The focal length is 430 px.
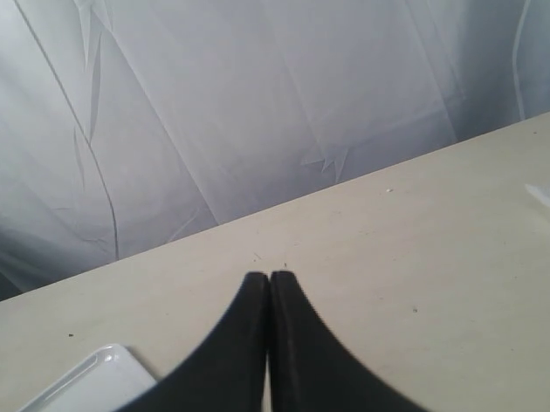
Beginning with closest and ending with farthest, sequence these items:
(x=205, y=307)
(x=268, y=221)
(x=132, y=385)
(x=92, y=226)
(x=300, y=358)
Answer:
1. (x=300, y=358)
2. (x=132, y=385)
3. (x=205, y=307)
4. (x=268, y=221)
5. (x=92, y=226)

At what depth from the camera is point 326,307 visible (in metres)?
0.443

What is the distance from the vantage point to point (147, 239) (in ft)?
2.922

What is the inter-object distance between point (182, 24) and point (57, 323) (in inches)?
19.37

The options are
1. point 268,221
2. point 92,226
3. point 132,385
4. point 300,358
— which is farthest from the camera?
point 92,226

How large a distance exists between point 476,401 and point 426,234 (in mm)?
211

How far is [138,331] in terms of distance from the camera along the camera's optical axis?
0.539 m

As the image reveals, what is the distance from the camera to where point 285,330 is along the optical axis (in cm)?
8.7

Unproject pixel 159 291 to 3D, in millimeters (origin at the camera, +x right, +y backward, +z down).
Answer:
(-160, -603, 119)

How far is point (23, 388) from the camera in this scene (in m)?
0.525

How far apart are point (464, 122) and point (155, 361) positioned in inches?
23.83

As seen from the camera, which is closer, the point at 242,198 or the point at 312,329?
the point at 312,329

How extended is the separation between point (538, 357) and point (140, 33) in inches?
26.52

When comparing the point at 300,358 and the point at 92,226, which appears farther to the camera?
the point at 92,226

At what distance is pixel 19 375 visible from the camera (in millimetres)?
553

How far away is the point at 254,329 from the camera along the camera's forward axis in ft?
0.285

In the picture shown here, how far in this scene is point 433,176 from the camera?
59.1cm

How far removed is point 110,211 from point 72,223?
0.294ft

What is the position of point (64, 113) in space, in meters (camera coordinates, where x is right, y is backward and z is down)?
(-0.374, -0.762, -0.165)

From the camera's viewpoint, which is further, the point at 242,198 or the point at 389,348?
the point at 242,198

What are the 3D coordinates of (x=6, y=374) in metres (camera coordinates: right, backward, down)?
(-0.348, -0.569, 0.218)

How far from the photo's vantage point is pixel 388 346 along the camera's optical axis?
1.220 ft

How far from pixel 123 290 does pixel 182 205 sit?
0.235 meters
